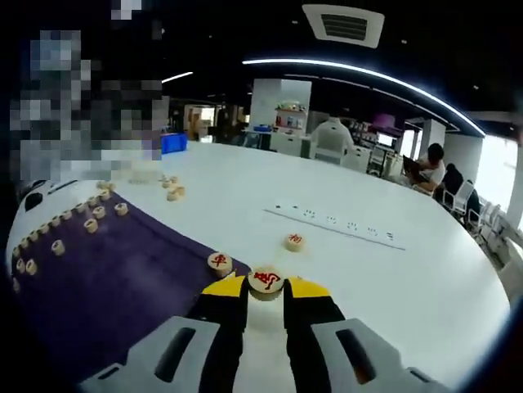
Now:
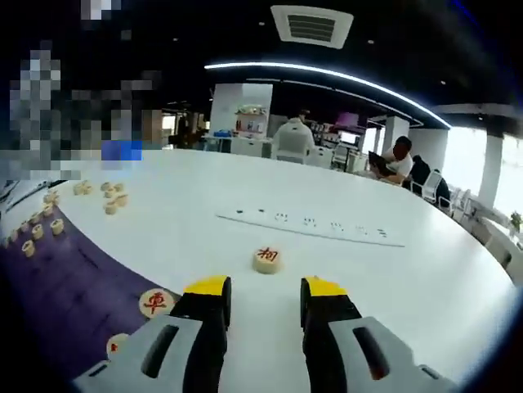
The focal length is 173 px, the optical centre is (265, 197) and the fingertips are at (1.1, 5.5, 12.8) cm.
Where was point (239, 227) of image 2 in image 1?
[275, 217]
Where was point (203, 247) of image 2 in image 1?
[248, 230]
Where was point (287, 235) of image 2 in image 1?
[311, 227]
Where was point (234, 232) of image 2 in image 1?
[271, 221]
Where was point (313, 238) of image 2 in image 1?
[332, 233]
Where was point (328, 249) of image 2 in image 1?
[340, 242]
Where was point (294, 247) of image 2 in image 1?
[315, 237]
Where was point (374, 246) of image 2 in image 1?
[382, 246]
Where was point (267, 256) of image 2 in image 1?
[295, 239]
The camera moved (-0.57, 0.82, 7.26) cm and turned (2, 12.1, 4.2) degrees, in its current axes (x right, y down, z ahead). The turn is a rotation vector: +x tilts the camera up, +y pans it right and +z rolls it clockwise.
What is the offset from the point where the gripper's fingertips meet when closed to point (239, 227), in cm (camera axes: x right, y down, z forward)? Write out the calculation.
Match in image 1: (275, 217)
Lens distortion: small
Corrected for the turn = (275, 217) rotated by (-2, -12.1, -4.2) degrees = (240, 224)
Parallax in y = 224 - 227 = -3 px, too small to triangulate
Depth by eye ≈ 21.4 cm
Right of the camera = (x - centre x) * depth / focal length = (239 - 265) * 21.4 / 173 = -3.2 cm
Down from the camera = (y - centre y) * depth / focal length = (227 - 197) * 21.4 / 173 = 3.7 cm
From the fingertips = (right, down, depth) - fingertips = (-3.2, 3.7, 21.4) - (1.1, 5.5, 12.8) = (-4.3, -1.8, 8.6) cm
Between the fingers? no
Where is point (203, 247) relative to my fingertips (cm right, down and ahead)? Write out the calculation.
Match in image 1: (248, 230)
Lens distortion: too large to triangulate
Depth by eye ≈ 16.5 cm
Right of the camera ≈ -6.4 cm
Down from the camera ≈ 5.2 cm
From the fingertips = (right, down, depth) - fingertips = (-6.4, 5.2, 16.5) - (1.1, 5.5, 12.8) = (-7.5, -0.3, 3.7) cm
Between the fingers? no
